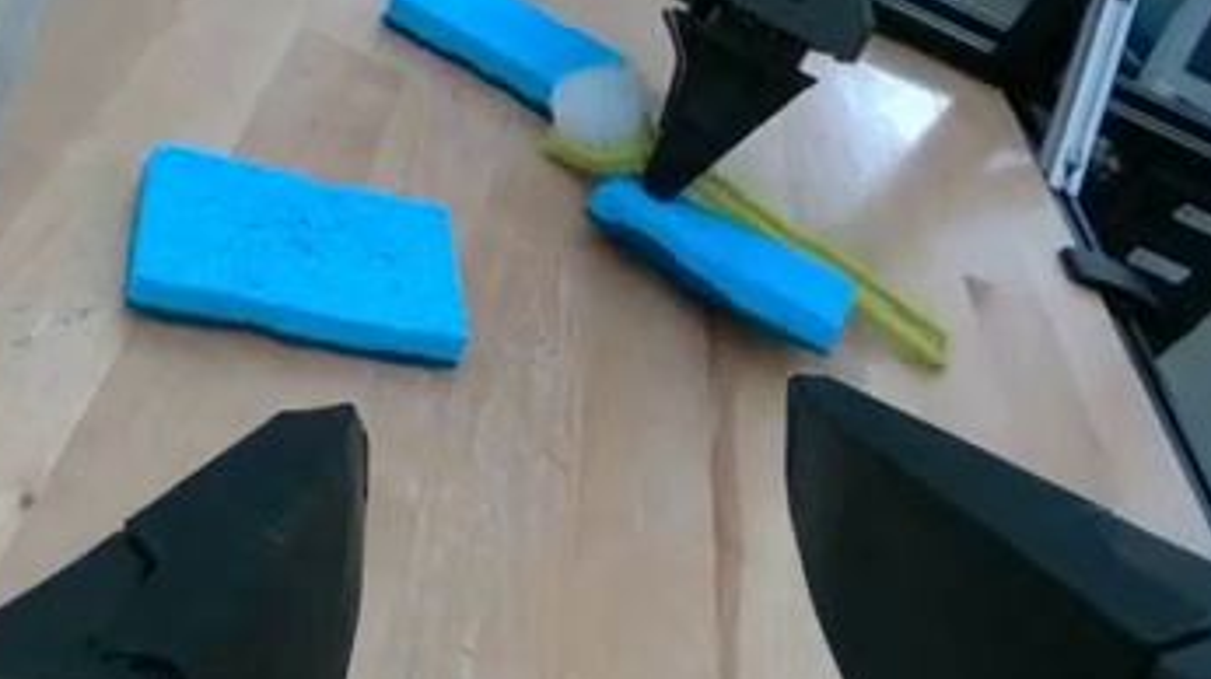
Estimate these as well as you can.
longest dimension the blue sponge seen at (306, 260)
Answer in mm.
103 millimetres
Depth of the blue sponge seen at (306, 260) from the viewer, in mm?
354 millimetres
